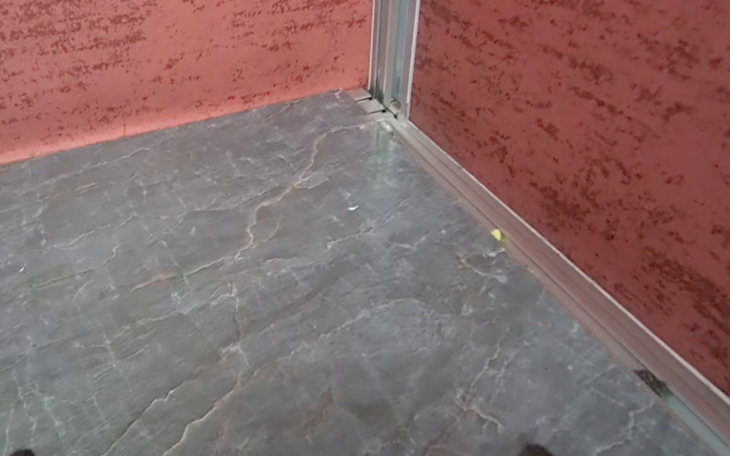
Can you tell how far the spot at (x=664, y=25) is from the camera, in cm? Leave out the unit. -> 28.7
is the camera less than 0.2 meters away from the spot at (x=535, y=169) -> No.
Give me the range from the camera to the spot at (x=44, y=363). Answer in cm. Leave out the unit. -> 22.8
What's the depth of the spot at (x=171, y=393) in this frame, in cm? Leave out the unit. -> 22.5
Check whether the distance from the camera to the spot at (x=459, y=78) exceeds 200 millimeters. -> Yes.
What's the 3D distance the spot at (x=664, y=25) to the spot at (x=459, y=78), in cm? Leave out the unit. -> 17.6
